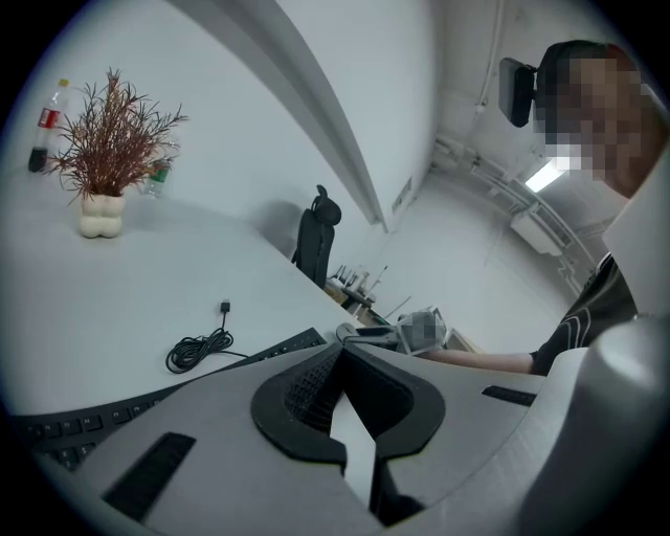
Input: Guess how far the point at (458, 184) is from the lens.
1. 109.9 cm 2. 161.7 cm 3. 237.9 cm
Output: 3
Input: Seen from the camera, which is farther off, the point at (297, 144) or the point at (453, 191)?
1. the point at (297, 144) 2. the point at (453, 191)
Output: 2
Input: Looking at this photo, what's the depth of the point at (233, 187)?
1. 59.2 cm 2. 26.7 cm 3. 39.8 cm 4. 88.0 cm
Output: 1
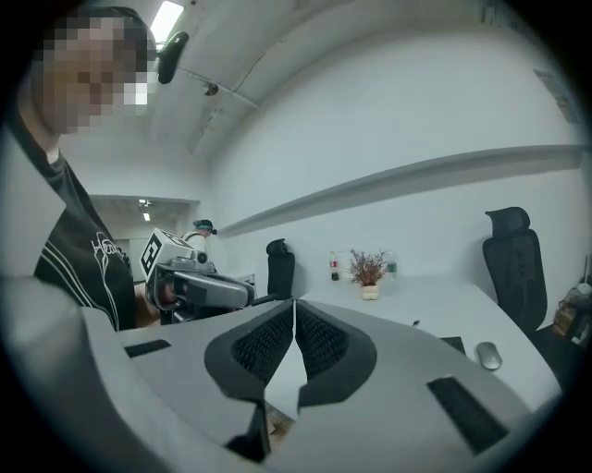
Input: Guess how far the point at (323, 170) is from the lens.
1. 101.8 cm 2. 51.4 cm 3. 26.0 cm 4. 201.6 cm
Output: 1
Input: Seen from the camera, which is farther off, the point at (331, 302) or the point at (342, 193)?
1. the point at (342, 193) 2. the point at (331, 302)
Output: 1
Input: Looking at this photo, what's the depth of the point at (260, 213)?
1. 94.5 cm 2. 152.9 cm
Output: 2
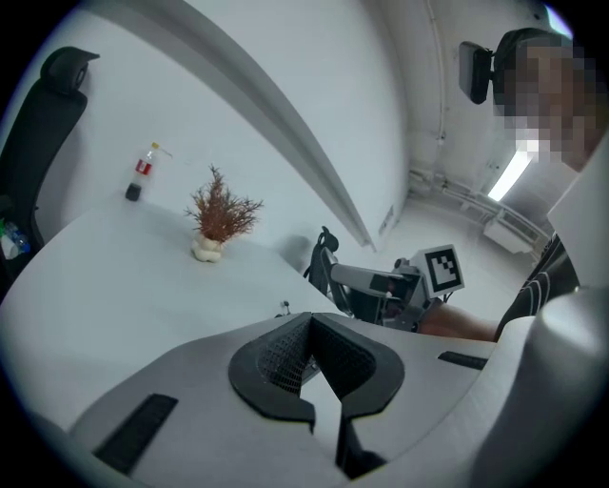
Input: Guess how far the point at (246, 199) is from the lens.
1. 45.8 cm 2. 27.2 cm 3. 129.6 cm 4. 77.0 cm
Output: 4
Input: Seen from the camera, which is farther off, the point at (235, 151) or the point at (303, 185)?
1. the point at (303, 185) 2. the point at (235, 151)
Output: 1
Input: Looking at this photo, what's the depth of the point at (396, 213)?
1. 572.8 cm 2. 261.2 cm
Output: 2
